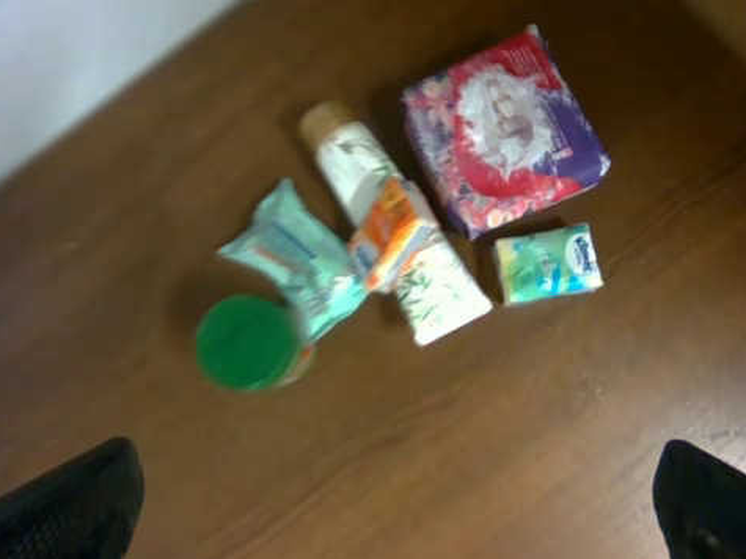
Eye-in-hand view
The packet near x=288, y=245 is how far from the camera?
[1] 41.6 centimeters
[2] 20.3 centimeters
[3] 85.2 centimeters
[1]
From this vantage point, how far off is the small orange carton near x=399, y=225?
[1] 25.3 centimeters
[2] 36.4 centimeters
[2]
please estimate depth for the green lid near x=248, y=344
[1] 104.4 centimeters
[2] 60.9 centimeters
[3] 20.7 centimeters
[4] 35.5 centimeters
[4]
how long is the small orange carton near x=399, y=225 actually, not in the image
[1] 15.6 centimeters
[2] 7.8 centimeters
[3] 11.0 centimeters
[2]
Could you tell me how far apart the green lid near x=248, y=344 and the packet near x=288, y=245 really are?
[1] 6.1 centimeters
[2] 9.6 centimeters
[2]
